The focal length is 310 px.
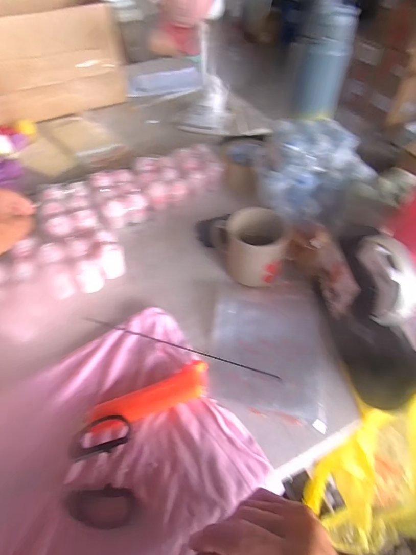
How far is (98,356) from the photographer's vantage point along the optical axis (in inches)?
14.56

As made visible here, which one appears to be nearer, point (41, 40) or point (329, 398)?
point (329, 398)

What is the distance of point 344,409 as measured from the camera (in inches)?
13.22

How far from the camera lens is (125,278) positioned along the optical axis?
0.453m

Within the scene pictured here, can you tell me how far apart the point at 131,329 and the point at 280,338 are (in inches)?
7.34

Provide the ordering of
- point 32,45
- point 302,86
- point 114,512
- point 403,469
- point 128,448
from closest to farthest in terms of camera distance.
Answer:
point 114,512 < point 128,448 < point 403,469 < point 302,86 < point 32,45

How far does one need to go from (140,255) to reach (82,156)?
0.313 m

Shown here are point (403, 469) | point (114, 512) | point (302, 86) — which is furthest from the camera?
point (302, 86)

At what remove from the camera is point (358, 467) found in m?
0.335

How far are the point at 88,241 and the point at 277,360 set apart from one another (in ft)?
0.998

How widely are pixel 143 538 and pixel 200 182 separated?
48.6 cm

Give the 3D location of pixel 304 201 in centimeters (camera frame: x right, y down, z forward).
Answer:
(15.0, -11.8, 48.8)

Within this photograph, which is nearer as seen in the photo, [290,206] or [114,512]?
[114,512]

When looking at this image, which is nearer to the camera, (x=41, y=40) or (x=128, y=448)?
(x=128, y=448)

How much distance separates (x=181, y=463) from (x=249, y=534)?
0.382 ft

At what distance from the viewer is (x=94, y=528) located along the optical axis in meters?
0.277

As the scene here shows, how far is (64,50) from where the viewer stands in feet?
2.407

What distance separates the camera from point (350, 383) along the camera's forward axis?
35.1cm

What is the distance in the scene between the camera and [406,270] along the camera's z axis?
0.291 meters

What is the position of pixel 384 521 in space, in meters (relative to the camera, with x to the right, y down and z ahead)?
(0.213, 0.294, 0.379)

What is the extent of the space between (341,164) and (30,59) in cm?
72.3

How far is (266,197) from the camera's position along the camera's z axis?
19.01 inches

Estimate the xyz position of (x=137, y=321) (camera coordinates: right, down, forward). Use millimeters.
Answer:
(-89, 55, 397)
